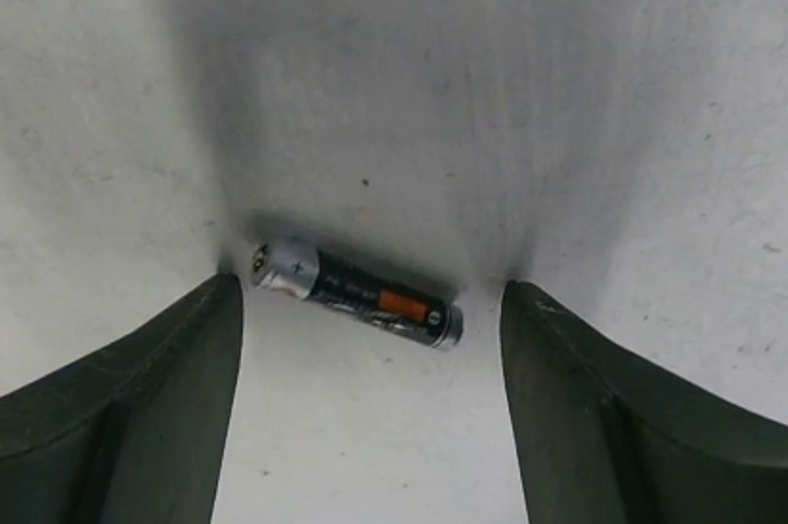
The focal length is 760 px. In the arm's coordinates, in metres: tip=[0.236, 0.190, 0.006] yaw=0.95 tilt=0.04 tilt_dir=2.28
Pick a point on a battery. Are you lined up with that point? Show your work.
Battery: at (291, 266)
Spot straight below the gripper: (367, 296)
Error right in the picture: about -0.013 m
Error up in the picture: about 0.015 m
Picture right, in the arm's axes = (cos(yaw), sin(yaw)) = (cos(0.95), sin(0.95)) = (0.582, 0.813)
Picture up, in the arm's axes = (-sin(yaw), cos(yaw)) = (-0.813, 0.582)
Move = error right * picture right + error up * picture up = -0.013 * (0.582, 0.813) + 0.015 * (-0.813, 0.582) = (-0.020, -0.002) m
Target = tip + move = (0.236, 0.190) + (-0.020, -0.002) = (0.216, 0.188) m
Distance to move = sqrt((-0.020)^2 + (-0.002)^2) = 0.02010 m
Lined up (within 0.02 m)? 0.02010 >= 0.02, so no
